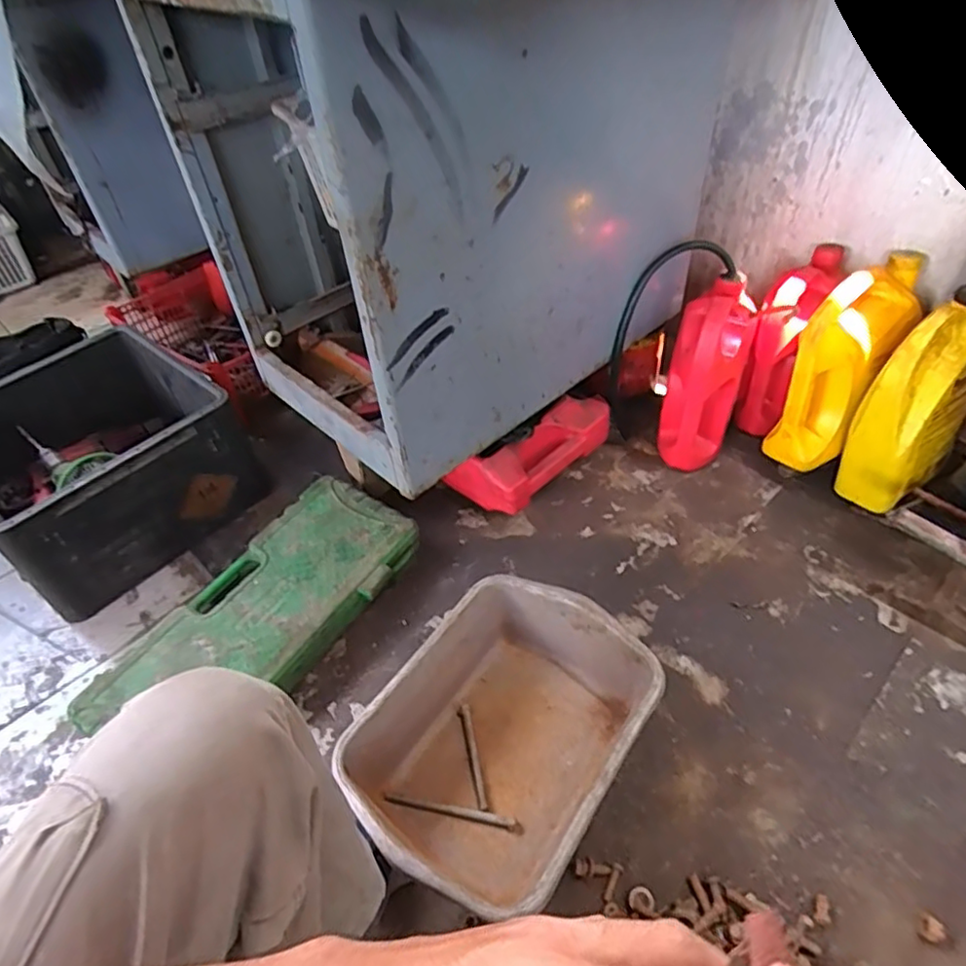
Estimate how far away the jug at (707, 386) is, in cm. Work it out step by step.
Edges: (731, 279), (682, 471)
Real span ≈ 33.7 cm
Apparent span = sqrt((731 - 682)^2 + (471 - 279)^2) = 198 px
Focal length ≈ 630 px
Distance = focal length * real span / apparent span = 630 * 33.7 / 198 = 107.2 cm
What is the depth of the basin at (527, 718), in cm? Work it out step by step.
Edges: (575, 592), (408, 877)
Real span ≈ 39.4 cm
Apparent span = sqrt((575 - 408)^2 + (877 - 592)^2) = 330 px
Distance = focal length * real span / apparent span = 630 * 39.4 / 330 = 75.2 cm
